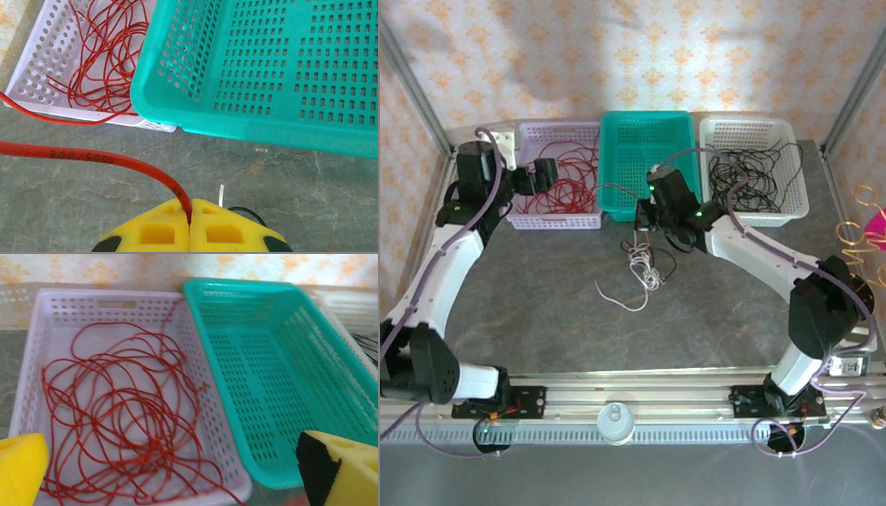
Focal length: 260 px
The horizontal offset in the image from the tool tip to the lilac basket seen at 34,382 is 182 millimeters left.
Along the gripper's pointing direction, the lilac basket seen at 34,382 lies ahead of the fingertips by 216 millimeters.
